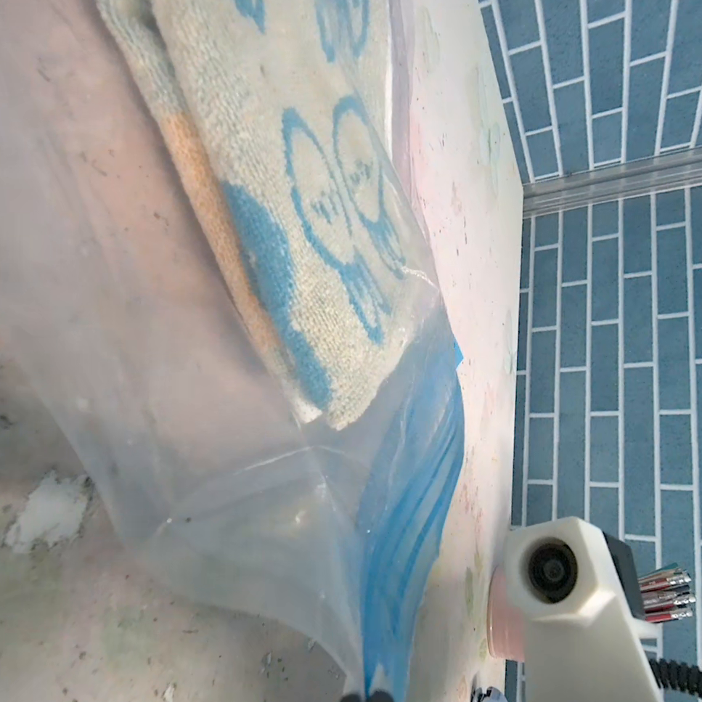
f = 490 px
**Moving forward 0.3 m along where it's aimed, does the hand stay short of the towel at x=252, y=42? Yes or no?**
no

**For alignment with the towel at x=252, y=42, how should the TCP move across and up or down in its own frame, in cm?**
Shift 3.6 cm left and 11.9 cm up.

